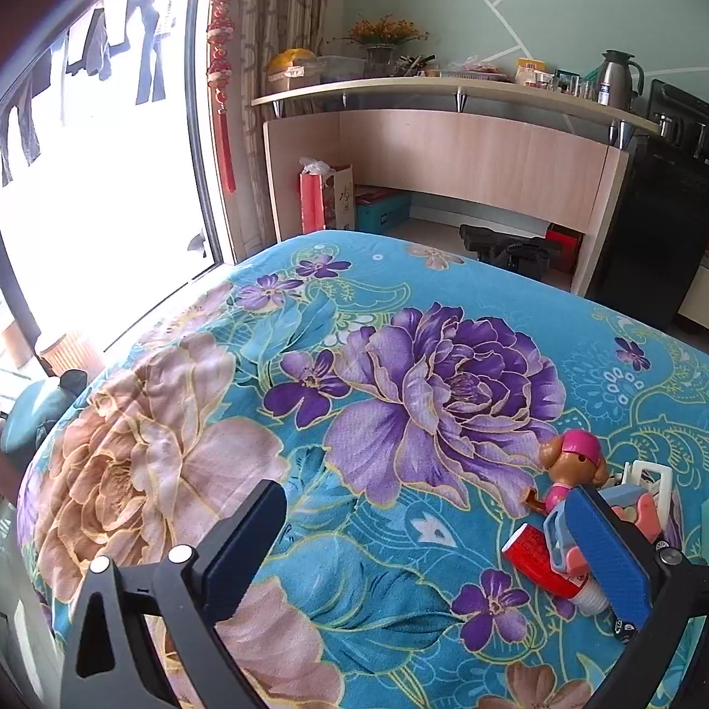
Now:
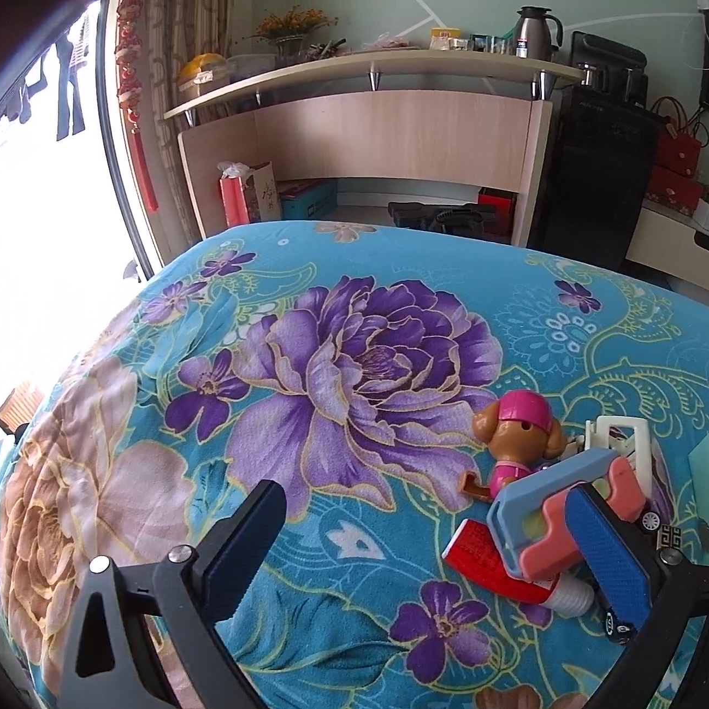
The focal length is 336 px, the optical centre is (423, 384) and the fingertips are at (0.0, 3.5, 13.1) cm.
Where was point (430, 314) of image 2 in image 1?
[509, 352]
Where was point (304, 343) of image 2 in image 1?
[400, 358]
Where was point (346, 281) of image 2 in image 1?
[438, 307]
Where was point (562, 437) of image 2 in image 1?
[605, 472]
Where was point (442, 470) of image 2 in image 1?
[509, 483]
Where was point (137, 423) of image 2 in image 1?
[233, 400]
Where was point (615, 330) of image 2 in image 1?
[659, 389]
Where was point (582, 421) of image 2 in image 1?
[621, 463]
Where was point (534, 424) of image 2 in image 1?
[588, 458]
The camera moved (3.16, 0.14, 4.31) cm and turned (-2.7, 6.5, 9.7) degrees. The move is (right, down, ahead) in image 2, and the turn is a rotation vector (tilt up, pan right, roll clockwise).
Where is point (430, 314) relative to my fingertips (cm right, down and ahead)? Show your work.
Match in image 1: (509, 352)
Lens distortion: too large to triangulate
Depth by eye ≈ 25.7 cm
Right of the camera = (x - centre x) * depth / focal length = (430 - 423) * 25.7 / 336 = 0.5 cm
Down from the camera = (y - centre y) * depth / focal length = (314 - 384) * 25.7 / 336 = -5.4 cm
From the fingertips = (right, down, depth) - fingertips = (0.5, -5.4, 25.7) - (0.0, 3.5, 13.1) = (0.5, -8.9, 12.6) cm
Between the fingers? no
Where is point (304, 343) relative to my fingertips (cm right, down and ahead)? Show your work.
Match in image 1: (400, 358)
Lens distortion: too large to triangulate
Depth by eye ≈ 23.2 cm
Right of the camera ≈ -8.6 cm
Down from the camera ≈ -3.0 cm
From the fingertips = (right, down, depth) - fingertips = (-8.6, -3.0, 23.2) - (0.0, 3.5, 13.1) = (-8.6, -6.5, 10.1) cm
Between the fingers? no
